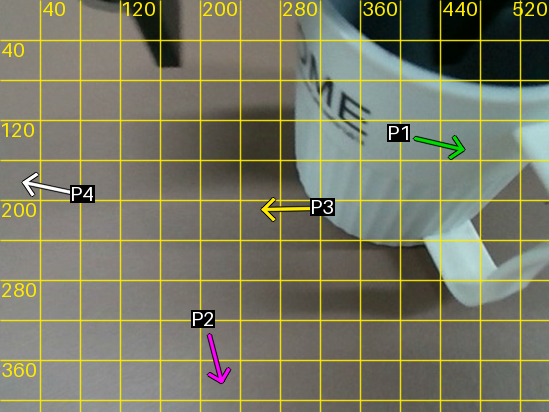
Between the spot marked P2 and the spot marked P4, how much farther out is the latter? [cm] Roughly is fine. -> by 3 centimetres
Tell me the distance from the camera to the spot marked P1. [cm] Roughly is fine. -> Maybe 12 centimetres.
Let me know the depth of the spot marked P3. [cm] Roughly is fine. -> Looks like 19 centimetres.
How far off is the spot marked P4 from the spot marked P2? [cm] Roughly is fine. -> That's roughly 11 centimetres.
